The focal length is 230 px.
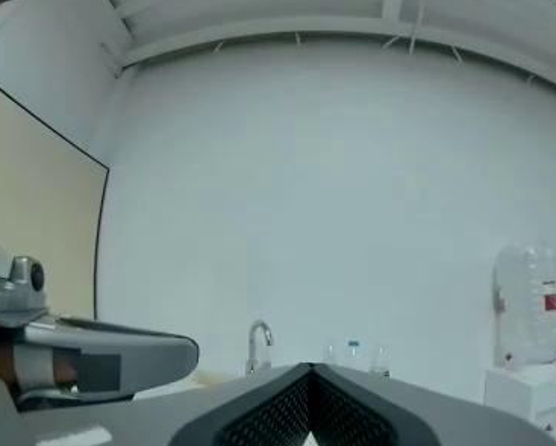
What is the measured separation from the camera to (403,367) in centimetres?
65.9

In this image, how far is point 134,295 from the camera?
993mm

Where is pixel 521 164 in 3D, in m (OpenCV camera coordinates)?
(1.291, -0.381, 0.825)

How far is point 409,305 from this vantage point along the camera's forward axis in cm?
73.6

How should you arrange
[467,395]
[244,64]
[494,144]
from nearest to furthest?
[467,395], [494,144], [244,64]

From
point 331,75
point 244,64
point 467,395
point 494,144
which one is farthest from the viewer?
point 244,64

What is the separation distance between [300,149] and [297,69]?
2.105ft

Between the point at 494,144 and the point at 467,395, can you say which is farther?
the point at 494,144

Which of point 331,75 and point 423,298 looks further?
point 331,75

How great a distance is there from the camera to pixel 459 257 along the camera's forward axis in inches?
29.65

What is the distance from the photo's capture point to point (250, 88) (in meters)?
1.301

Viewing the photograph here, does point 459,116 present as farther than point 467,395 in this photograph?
Yes

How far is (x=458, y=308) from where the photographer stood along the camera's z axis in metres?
0.685

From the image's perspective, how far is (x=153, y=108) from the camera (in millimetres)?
1437

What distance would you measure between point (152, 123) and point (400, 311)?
1711mm

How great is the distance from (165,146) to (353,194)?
1058 millimetres

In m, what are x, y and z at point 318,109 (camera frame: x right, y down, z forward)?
(0.197, -0.594, 1.146)

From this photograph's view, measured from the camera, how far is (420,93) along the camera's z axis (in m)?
1.089

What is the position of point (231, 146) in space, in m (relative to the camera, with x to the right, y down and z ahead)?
(-0.240, -0.385, 1.160)

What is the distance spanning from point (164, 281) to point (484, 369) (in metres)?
1.424

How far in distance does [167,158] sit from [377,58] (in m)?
1.394

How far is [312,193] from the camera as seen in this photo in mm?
978

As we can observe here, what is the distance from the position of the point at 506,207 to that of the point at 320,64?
131.8cm
